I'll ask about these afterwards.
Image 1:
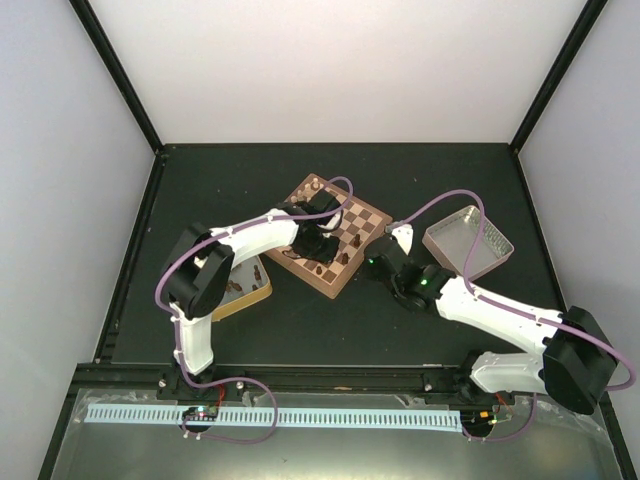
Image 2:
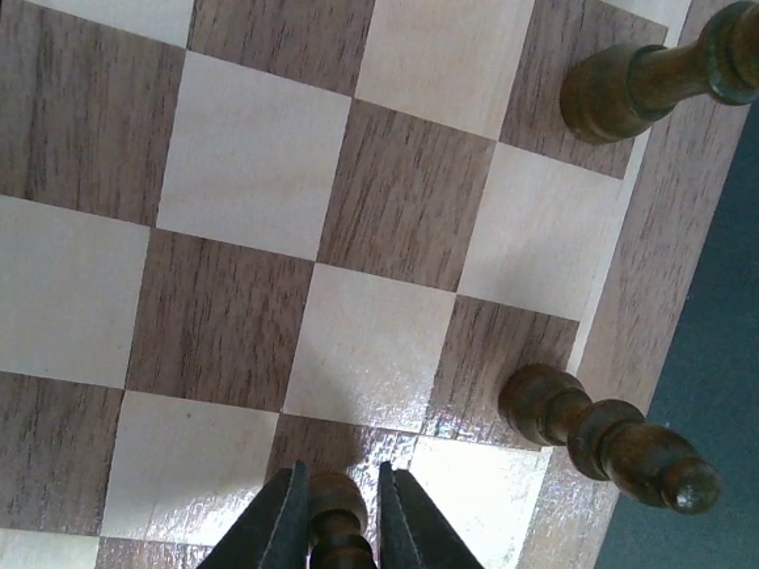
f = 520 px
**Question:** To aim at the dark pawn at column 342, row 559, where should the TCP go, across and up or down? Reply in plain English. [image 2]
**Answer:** 0.000 m to the left and 0.001 m down to line up with the dark pawn at column 342, row 559.

